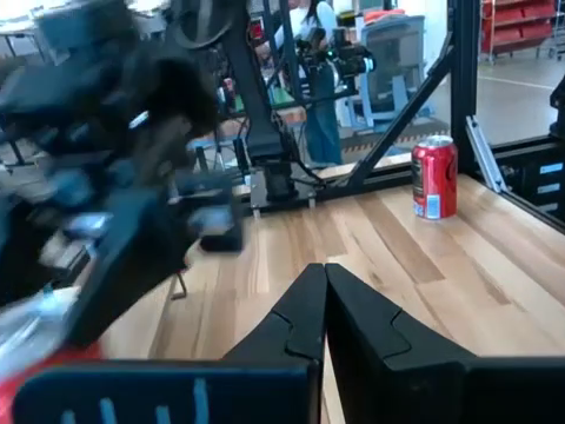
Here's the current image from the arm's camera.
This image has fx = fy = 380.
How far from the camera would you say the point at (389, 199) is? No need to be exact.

0.7 metres

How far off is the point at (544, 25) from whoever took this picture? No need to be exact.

5.2 metres

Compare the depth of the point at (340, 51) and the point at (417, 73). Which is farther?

The point at (417, 73)

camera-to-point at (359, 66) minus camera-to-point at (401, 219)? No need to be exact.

1.0 metres

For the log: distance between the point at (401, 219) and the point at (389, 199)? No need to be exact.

0.1 metres

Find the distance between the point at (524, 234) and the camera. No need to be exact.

0.5 metres

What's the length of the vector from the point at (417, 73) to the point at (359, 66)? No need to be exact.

1.4 metres

